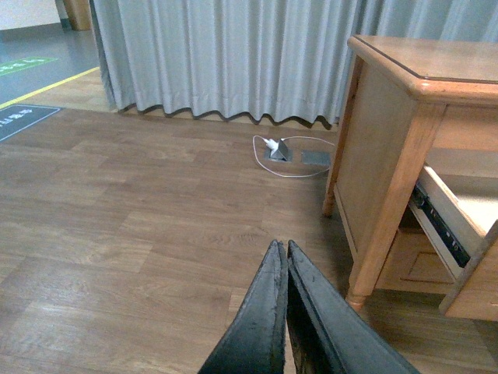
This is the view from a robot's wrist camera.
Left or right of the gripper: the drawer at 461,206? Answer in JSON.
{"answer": "right"}
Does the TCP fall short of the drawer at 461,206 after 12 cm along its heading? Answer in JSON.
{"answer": true}
